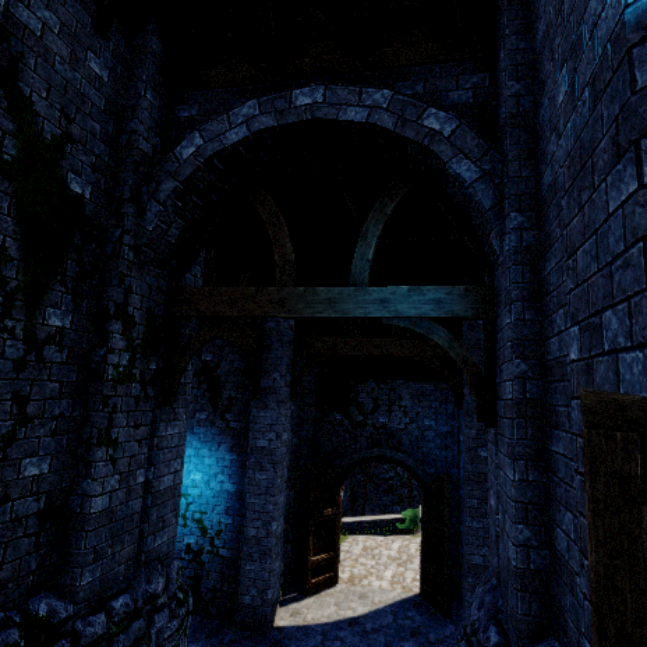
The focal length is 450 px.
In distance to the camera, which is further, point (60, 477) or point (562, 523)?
point (60, 477)

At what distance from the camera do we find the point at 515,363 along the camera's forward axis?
425 centimetres

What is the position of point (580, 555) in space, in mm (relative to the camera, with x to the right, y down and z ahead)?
(1270, 1141, 2206)

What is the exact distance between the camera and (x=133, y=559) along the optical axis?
19.1 ft

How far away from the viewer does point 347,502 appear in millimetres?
31630

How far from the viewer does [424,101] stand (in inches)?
211

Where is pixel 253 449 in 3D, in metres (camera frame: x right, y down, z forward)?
(-1.75, 3.15, 11.31)

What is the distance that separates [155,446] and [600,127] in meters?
6.14

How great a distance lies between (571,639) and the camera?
10.9 feet

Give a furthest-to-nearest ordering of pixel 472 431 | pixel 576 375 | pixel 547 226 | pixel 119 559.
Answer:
1. pixel 472 431
2. pixel 119 559
3. pixel 547 226
4. pixel 576 375

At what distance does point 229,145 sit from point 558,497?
519cm

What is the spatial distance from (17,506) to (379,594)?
1116cm

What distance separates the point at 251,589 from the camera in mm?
10794

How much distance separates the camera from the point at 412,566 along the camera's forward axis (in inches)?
592

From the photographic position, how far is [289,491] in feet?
42.5

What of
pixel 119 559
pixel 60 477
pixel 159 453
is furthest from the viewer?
pixel 159 453

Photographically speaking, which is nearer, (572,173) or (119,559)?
(572,173)

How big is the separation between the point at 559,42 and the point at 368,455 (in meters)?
12.4

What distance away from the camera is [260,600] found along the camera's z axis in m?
10.7

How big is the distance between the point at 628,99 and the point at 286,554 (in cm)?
1353

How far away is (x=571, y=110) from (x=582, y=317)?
3.71 ft

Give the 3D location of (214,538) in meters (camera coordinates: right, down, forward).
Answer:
(-2.75, 5.43, 11.50)

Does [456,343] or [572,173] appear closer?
[572,173]
